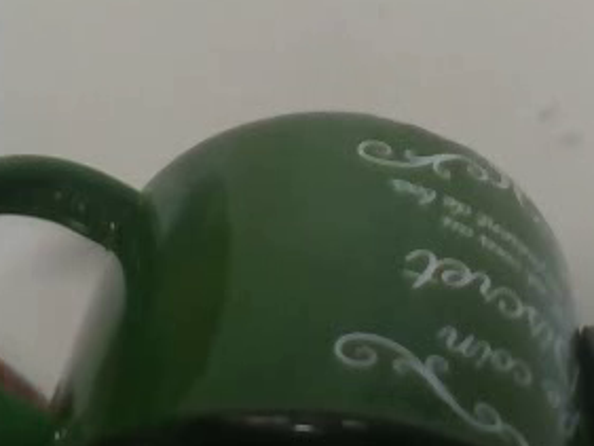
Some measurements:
Query: How far is it from the surface at [411, 309] over to the surface at [15, 370]?
A) 16.4 centimetres
B) 11.6 centimetres
Result: A) 16.4 centimetres
Query: Can you tell me whether the surface at [15, 370] or the surface at [311, 254] is closer to the camera?
A) the surface at [311, 254]
B) the surface at [15, 370]
Result: A) the surface at [311, 254]
Query: Give the 3D distance separating the surface at [480, 75] and the surface at [320, 375].
A) 13.0 centimetres
B) 8.9 centimetres
Result: A) 13.0 centimetres
Query: nearer the camera? the surface at [233, 170] or the surface at [320, 375]
A) the surface at [320, 375]
B) the surface at [233, 170]
Result: A) the surface at [320, 375]
Query: Give me the depth of the surface at [214, 119].
A) 12.7 centimetres
B) 53.1 centimetres
C) 26.0 centimetres
D) 108.4 centimetres
Result: C) 26.0 centimetres
Query: Along the viewing direction, how far away is the surface at [411, 309]?
A) 29.5 centimetres
B) 6.5 centimetres
C) 13.8 centimetres
Result: C) 13.8 centimetres
